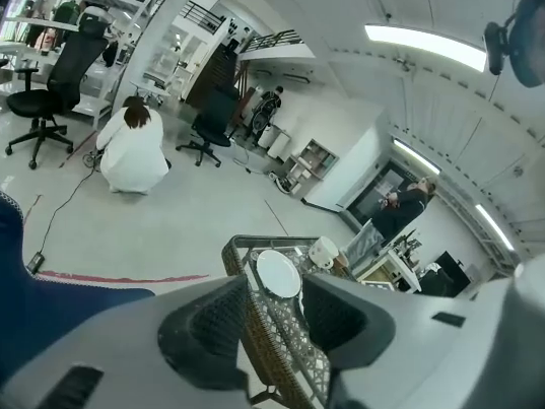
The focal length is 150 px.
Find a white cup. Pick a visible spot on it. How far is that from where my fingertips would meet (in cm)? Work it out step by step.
Where the fingertips would meet: pixel (282, 267), depth ≈ 11.0 cm
White cup: pixel (323, 252), depth ≈ 55.8 cm
Forward = object depth − fingertip depth = 55.8 − 11.0 = 44.8 cm
Right of the fingertips ≈ 19.2 cm
Down from the fingertips ≈ 15.8 cm
Distance = √(forward² + right² + down²) = √(44.8² + 19.2² + 15.8²) = 51.2 cm
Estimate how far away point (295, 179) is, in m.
3.394
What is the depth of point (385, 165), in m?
4.289
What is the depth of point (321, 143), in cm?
345.0
